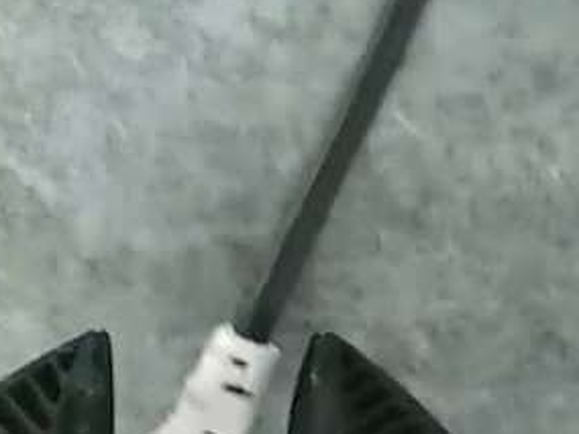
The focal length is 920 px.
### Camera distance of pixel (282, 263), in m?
Approximately 0.148 metres

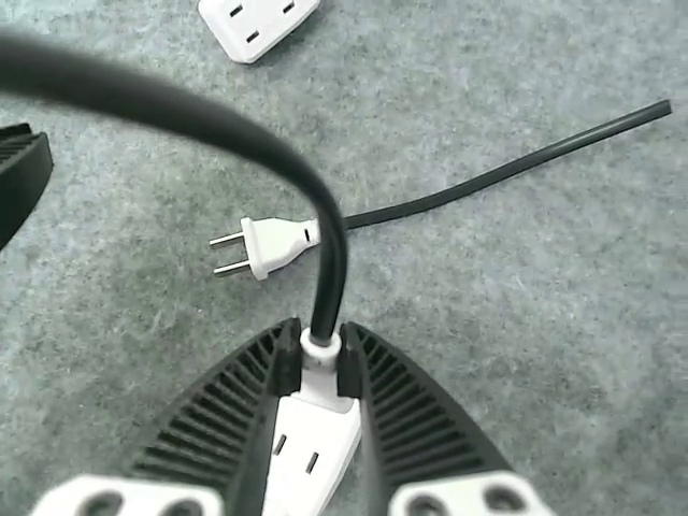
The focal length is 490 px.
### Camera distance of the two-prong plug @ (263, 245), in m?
Approximately 0.206 metres

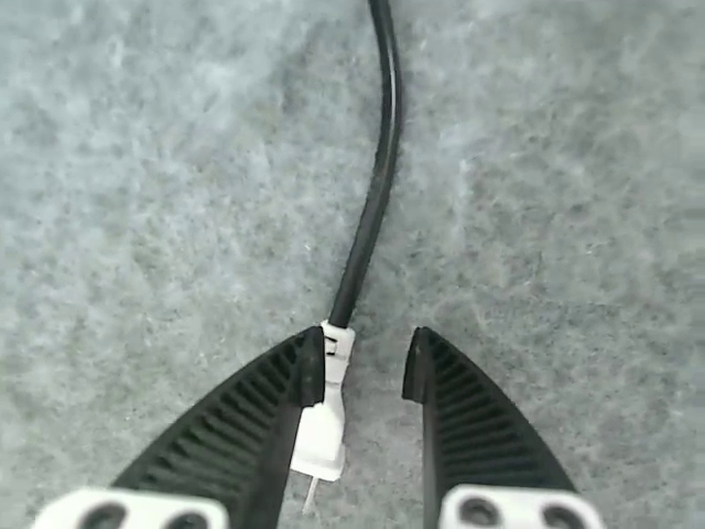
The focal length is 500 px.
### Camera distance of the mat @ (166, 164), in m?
Approximately 0.133 metres

